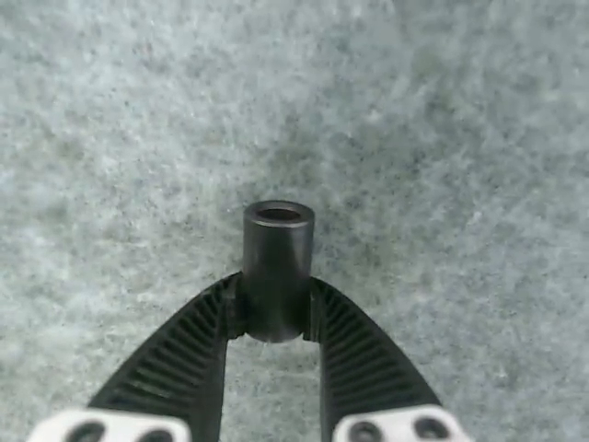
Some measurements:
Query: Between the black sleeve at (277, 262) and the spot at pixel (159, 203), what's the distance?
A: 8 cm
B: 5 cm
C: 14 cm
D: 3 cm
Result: B
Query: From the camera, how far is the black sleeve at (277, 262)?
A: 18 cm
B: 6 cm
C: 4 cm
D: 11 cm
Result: D
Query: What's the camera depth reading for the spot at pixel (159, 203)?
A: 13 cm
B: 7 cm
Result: A
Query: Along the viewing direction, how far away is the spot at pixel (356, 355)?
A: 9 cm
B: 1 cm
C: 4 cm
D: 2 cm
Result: A
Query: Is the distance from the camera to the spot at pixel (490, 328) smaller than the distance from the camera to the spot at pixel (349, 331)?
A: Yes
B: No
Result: B
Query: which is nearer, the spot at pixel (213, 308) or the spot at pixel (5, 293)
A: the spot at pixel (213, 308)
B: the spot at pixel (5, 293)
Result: A
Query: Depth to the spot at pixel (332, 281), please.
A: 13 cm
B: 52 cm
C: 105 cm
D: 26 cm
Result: A
